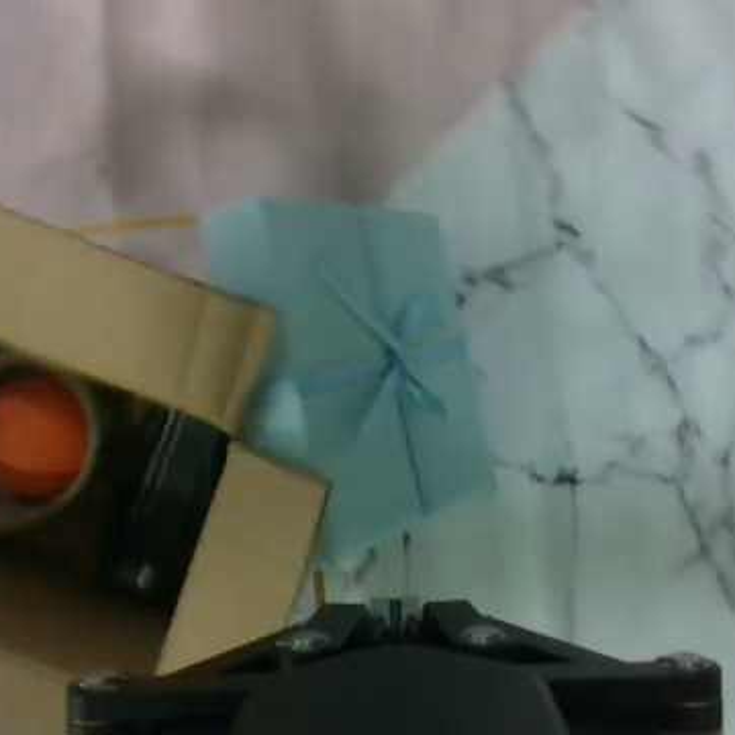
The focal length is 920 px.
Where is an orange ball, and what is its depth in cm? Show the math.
Location: (31, 425)
Edge pixels: (30, 378), (30, 503)
Size in the image = 503 - 378 = 125 px
Physical size ≈ 6.1 cm
Distance from the camera = focal length · physical size / size in the image = 920 · 6.1 / 125 = 44.9 cm
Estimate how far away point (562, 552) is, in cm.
50.7
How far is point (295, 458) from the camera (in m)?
0.365
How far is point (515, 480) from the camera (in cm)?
50.7
